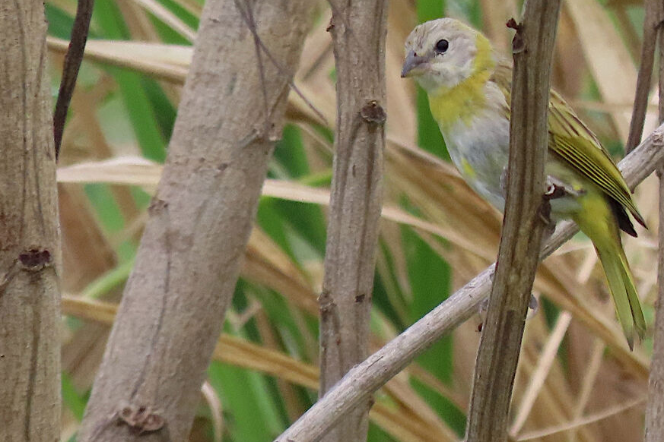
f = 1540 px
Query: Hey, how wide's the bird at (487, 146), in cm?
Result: 4
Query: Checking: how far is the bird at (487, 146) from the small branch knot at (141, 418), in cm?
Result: 16
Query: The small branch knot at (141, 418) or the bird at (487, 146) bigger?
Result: bird
